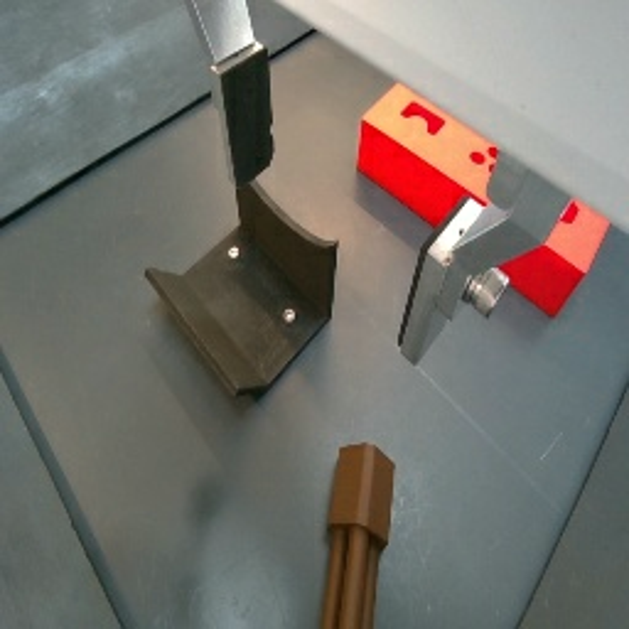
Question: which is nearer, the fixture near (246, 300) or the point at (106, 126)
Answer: the fixture near (246, 300)

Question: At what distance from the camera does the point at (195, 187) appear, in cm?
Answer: 41.5 cm

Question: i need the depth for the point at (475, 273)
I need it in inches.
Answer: 4.0 in

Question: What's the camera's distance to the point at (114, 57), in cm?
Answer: 42.9 cm

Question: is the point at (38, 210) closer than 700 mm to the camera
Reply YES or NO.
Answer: YES

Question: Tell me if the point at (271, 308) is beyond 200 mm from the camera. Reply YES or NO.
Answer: YES

